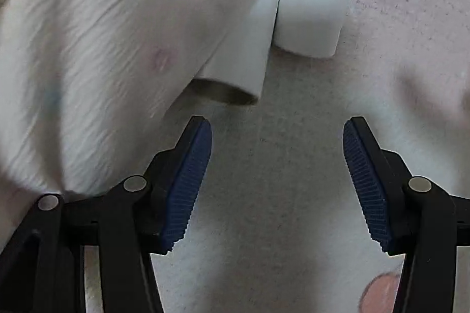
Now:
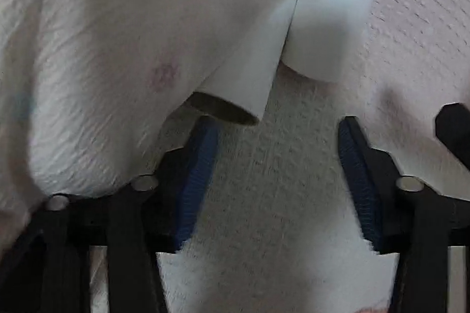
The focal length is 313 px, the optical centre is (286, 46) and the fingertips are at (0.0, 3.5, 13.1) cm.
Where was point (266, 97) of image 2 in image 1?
[262, 77]
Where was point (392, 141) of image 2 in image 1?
[394, 110]
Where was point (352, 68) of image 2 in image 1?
[344, 42]
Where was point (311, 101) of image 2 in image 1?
[308, 78]
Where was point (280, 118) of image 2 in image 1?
[280, 96]
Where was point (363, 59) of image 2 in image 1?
[354, 32]
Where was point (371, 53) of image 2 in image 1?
[360, 26]
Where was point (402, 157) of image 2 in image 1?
[406, 127]
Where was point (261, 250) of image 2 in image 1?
[276, 223]
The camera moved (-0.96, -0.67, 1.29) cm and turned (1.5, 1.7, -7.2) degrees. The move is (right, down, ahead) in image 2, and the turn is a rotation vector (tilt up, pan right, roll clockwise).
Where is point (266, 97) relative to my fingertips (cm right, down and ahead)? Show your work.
Match in image 1: (262, 77)
Lens distortion: small
Without the rotation = (262, 77) rotated by (-1.5, -1.7, 7.2) degrees = (248, 82)
Parallax in x = 248 - 266 = -18 px
Pixels from centre = 248 - 286 = -38 px
Depth = (focal length * move right - pixels from centre * move ahead) / parallax = (313 * (-0.96) - (-38) * 1.29) / (-18) = (-300.48 - (-49.02)) / (-18) = -251.46 / (-18) = 14.0 cm
Right of the camera = (x - centre x) * depth / focal length = (266 - 286) * 14.0 / 313 = -0.9 cm
Down from the camera = (y - centre y) * depth / focal length = (97 - 46) * 14.0 / 313 = 2.3 cm
From the fingertips = (right, down, depth) - fingertips = (-0.9, 2.3, 14.0) - (0.0, 3.5, 13.1) = (-0.9, -1.2, 0.9) cm
Between the fingers? maybe
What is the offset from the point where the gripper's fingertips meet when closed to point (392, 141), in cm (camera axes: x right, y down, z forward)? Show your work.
Match in image 1: (394, 110)
Lens distortion: too large to triangulate
Estimated depth ≈ 20.7 cm
Right of the camera ≈ 7.6 cm
Down from the camera ≈ 6.8 cm
From the fingertips = (right, down, depth) - fingertips = (7.6, 6.8, 20.7) - (0.0, 3.5, 13.1) = (7.6, 3.3, 7.6) cm
Between the fingers? no
